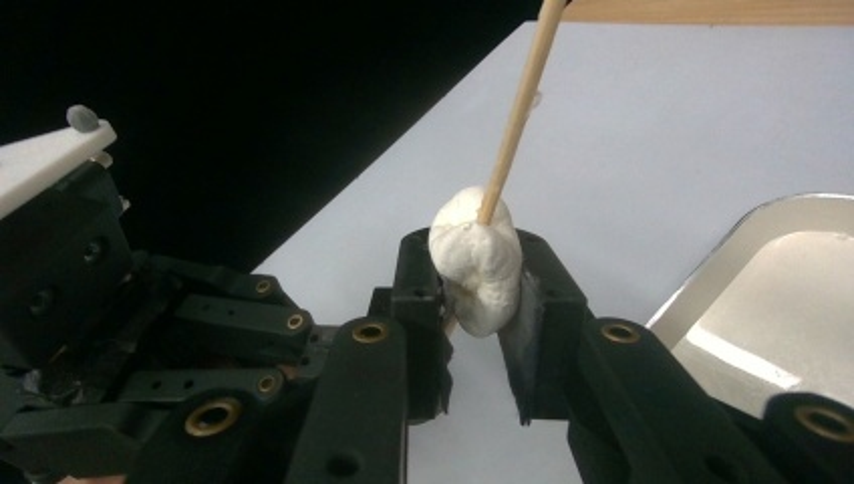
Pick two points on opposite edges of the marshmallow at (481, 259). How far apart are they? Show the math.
Real size ≈ 1.6 cm
Edge pixels: (441, 273), (521, 247)
Size in pixels = √((521 - 441)² + (273 - 247)²) = 84 px
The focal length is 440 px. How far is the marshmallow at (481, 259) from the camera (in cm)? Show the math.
Depth = focal length · real size / size in pixels = 440 · 1.6 / 84 = 8.4 cm
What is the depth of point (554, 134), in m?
0.33
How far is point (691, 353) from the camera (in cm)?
19.0
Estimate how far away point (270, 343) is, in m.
0.14
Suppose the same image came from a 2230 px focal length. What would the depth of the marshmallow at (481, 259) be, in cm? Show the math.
Depth = focal length · real size / size in pixels = 2230 · 1.6 / 84 = 42.5 cm
